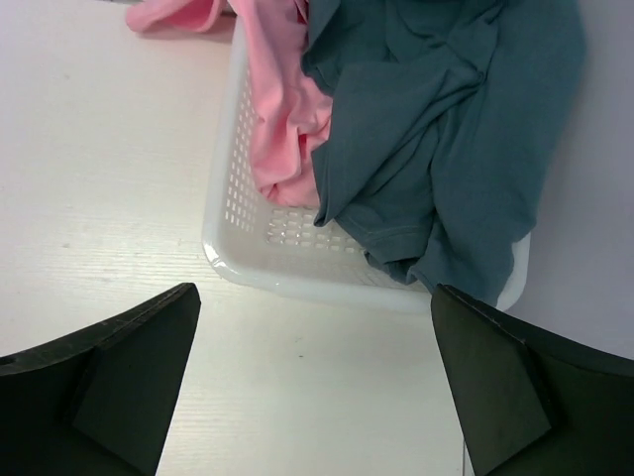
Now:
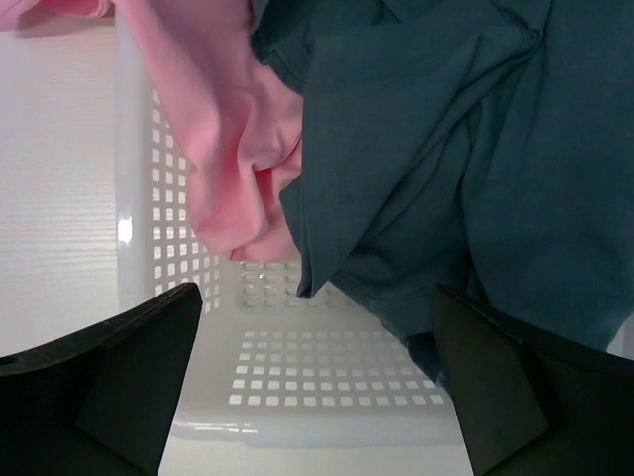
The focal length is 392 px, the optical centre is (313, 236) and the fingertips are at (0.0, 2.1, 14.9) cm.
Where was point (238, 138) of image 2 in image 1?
[288, 113]
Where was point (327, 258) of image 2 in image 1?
[339, 195]
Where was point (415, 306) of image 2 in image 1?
[395, 241]
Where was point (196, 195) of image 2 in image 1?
[259, 140]
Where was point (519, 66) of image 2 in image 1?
[471, 94]
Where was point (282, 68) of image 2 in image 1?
[320, 80]
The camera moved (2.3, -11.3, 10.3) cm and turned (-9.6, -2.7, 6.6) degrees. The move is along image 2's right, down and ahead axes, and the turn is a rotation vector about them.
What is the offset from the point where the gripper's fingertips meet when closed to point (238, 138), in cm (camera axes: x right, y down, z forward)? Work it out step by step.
Same point in image 1: (288, 113)
Lens distortion: small
Without the rotation = (288, 113) rotated by (9.6, 2.7, -6.6) degrees = (287, 40)
Disparity in y = 40 - 138 = -98 px
Pixels from centre = 40 - 236 = -196 px
Depth = (focal length × move down - pixels from centre × move ahead) / disparity = (392 × (-11.3) - (-196) × 10.3) / (-98) = (-4429.6 - (-2018.8)) / (-98) = -2410.8 / (-98) = 24.6 cm
Right of the camera = (x - centre x) × depth / focal length = (238 - 313) × 24.6 / 392 = -4.7 cm
Down from the camera = (y - centre y) × depth / focal length = (138 - 236) × 24.6 / 392 = -6.2 cm
From the fingertips = (right, down, depth) - fingertips = (-4.7, -6.2, 24.6) - (0.0, 2.1, 14.9) = (-4.7, -8.3, 9.7) cm
Would closing now pinch that exact spot? no
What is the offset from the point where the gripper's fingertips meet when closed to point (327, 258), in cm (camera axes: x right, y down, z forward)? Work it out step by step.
Same point in image 1: (339, 195)
Lens distortion: small
Without the rotation = (339, 195) rotated by (9.6, 2.7, -6.6) degrees = (350, 123)
Disparity in y = 123 - 258 = -135 px
Pixels from centre = 123 - 236 = -113 px
Depth = (focal length × move down - pixels from centre × move ahead) / disparity = (392 × (-11.3) - (-113) × 10.3) / (-135) = (-4429.6 - (-1163.9)) / (-135) = -3265.7 / (-135) = 24.2 cm
Right of the camera = (x - centre x) × depth / focal length = (327 - 313) × 24.2 / 392 = 0.9 cm
Down from the camera = (y - centre y) × depth / focal length = (258 - 236) × 24.2 / 392 = 1.4 cm
From the fingertips = (right, down, depth) - fingertips = (0.9, 1.4, 24.2) - (0.0, 2.1, 14.9) = (0.9, -0.7, 9.3) cm
Would closing now pinch that exact spot? no
